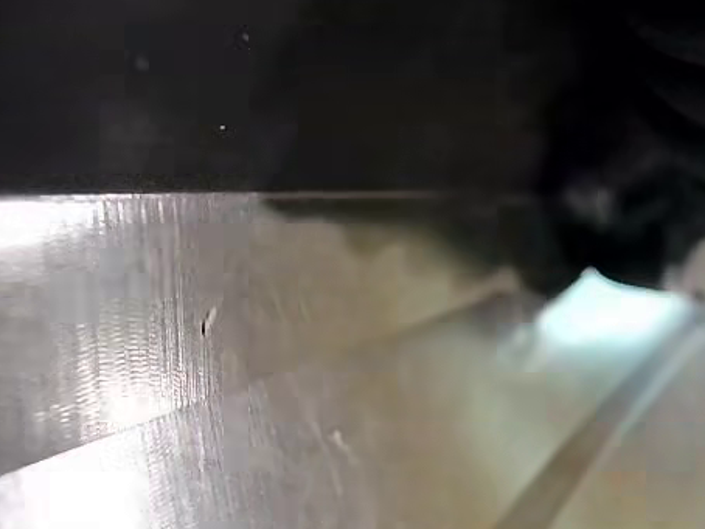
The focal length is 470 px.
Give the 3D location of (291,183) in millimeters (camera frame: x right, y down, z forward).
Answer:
(-8, -10, 65)

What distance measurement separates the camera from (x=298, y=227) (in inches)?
2.57

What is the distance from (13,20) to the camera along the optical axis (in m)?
0.042

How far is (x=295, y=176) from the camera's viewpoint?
0.065m

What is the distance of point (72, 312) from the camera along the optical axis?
48 mm

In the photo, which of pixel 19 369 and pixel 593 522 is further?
pixel 593 522

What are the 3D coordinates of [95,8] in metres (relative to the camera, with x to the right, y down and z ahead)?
(-0.021, -0.021, 0.044)

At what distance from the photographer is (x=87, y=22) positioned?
4.5 centimetres

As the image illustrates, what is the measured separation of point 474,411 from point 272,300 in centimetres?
3.9

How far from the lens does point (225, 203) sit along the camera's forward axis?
60 mm

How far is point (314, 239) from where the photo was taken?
0.066 meters

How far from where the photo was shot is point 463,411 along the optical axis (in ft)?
0.245

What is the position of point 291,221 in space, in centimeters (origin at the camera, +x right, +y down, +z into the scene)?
(-0.8, -0.6, 6.5)

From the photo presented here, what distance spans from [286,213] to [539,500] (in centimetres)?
6.5

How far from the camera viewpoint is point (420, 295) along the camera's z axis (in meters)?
0.076

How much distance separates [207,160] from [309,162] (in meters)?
0.013

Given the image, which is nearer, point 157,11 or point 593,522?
point 157,11

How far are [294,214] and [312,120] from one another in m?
0.012

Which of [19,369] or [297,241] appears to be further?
[297,241]
